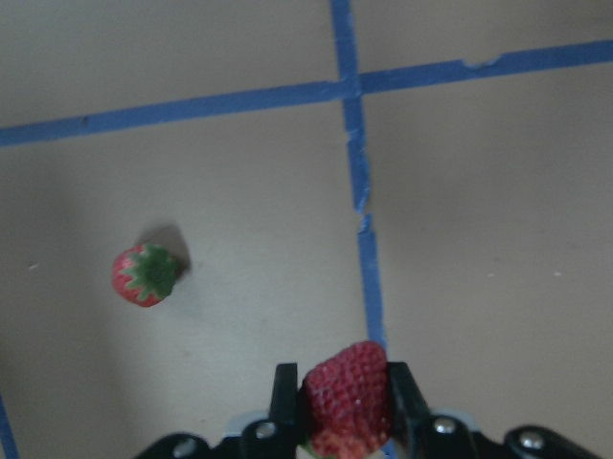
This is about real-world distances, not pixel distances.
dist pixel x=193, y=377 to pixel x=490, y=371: 16.6 centimeters.
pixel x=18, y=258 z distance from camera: 25.1 centimeters.
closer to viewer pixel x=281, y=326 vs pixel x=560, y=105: Pixel x=560, y=105.
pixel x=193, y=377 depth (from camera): 25.7 centimeters.
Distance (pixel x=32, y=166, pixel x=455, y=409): 26.7 centimeters.
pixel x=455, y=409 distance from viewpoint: 24.6 centimeters.
